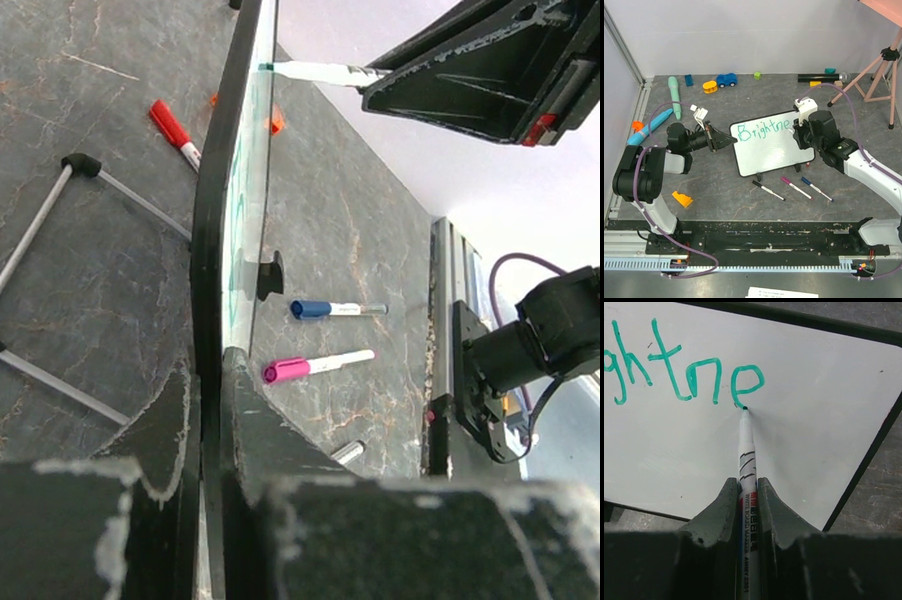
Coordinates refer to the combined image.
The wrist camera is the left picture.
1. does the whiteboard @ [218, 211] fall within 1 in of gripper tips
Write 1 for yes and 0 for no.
0
